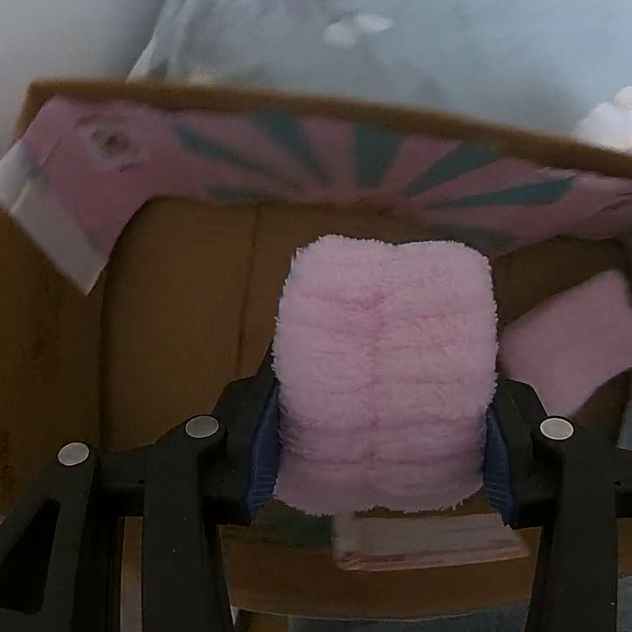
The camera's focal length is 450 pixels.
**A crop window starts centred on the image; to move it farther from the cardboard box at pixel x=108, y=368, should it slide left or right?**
right

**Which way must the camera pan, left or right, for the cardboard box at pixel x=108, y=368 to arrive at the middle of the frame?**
left

